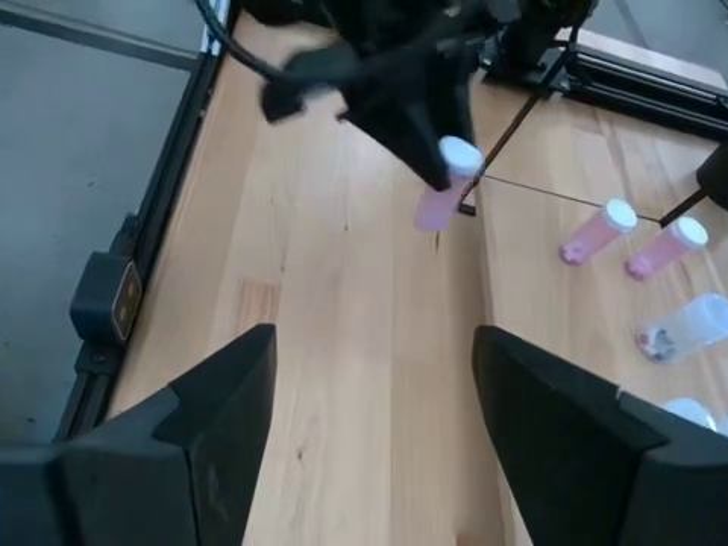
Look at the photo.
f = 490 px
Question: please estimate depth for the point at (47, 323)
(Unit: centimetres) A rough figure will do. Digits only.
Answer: 105

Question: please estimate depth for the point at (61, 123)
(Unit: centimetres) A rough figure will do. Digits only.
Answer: 134

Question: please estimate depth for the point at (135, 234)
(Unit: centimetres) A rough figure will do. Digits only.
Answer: 36

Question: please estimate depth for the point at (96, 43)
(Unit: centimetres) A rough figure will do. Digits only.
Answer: 155

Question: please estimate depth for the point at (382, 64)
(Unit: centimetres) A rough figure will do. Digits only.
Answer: 26

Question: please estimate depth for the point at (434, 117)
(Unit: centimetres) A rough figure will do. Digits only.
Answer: 31

